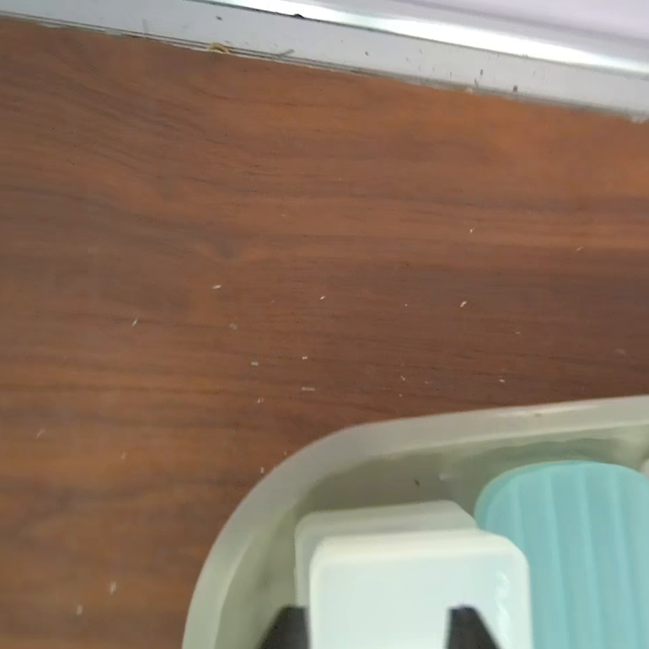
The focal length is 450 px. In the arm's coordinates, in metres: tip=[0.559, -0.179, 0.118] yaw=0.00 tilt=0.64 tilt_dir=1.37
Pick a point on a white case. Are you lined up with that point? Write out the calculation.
White case: at (429, 572)
Going straight down, the gripper lands at: (354, 545)
Error right in the image ~ 0.024 m
Error up in the image ~ -0.008 m
Image right, in the arm's axes = (cos(yaw), sin(yaw)) = (cos(0.00), sin(0.00)) = (1.000, 0.000)
Image up, in the arm's axes = (-sin(yaw), cos(yaw)) = (0.000, 1.000)
Move = error right * image right + error up * image up = 0.024 * (1.000, 0.000) + (-0.008) * (0.000, 1.000) = (0.024, -0.008) m
New position = tip + move = (0.559, -0.179) + (0.024, -0.008) = (0.583, -0.187) m
Distance to move = sqrt(0.024**2 + (-0.008)**2) = 0.025 m
Lined up (within 0.02 m)? 0.025 >= 0.02, so no
